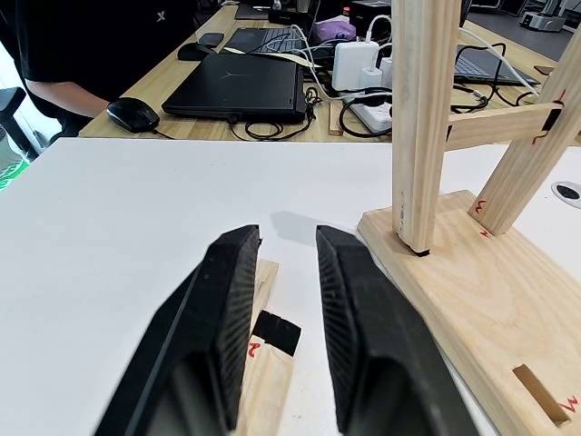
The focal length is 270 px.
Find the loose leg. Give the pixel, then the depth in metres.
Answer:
(273, 372), 0.190 metres

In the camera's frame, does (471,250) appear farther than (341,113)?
No

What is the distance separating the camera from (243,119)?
504mm

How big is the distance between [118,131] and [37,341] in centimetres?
36.9

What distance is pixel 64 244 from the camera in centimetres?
29.0

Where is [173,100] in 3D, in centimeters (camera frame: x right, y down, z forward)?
(-21.5, -23.4, 51.9)

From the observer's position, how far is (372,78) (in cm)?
50.0

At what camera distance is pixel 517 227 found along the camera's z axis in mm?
314

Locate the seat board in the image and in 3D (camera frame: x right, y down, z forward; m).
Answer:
(455, 272), at (0.146, 0.041, 0.241)

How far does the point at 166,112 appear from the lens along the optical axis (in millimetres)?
506

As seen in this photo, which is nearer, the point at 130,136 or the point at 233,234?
the point at 233,234

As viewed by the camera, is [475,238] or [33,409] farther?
[475,238]

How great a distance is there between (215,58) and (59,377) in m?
0.73

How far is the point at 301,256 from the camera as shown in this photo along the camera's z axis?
282mm

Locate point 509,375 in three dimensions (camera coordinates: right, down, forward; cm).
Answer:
(14.7, 10.0, 18.3)

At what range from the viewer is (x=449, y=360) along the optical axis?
0.699 ft

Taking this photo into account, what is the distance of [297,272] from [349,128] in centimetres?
32.5

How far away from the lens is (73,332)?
0.23m

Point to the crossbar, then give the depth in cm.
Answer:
(496, 123), 20.6 cm

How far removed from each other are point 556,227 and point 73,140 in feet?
2.22
